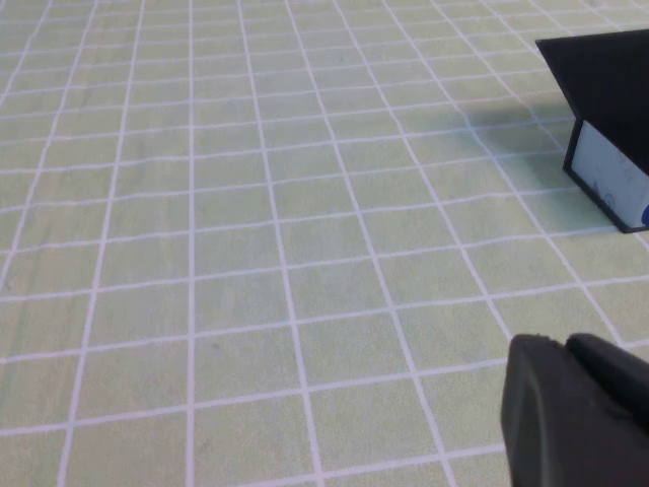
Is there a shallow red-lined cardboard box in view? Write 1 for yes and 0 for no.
0

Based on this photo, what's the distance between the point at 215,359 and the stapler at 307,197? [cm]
I can't spot any stapler.

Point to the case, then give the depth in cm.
608,91, 36.1 centimeters

